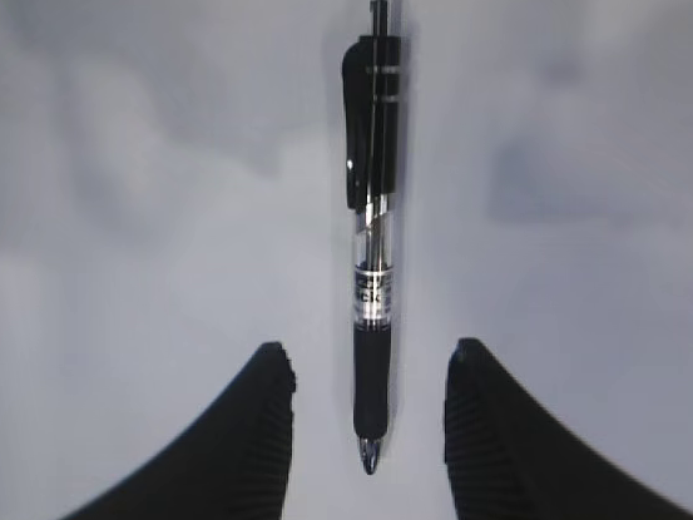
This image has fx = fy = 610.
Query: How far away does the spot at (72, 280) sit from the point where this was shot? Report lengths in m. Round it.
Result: It's 0.21 m away.
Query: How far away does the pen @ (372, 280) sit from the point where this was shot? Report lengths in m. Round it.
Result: It's 0.18 m away.
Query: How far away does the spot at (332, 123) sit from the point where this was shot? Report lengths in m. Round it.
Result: It's 0.18 m away.
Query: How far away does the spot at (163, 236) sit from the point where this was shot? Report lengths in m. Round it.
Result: It's 0.20 m away.
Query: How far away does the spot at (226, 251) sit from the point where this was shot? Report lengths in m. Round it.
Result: It's 0.20 m away.
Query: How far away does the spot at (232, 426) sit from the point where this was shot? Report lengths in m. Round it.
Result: It's 0.09 m away.
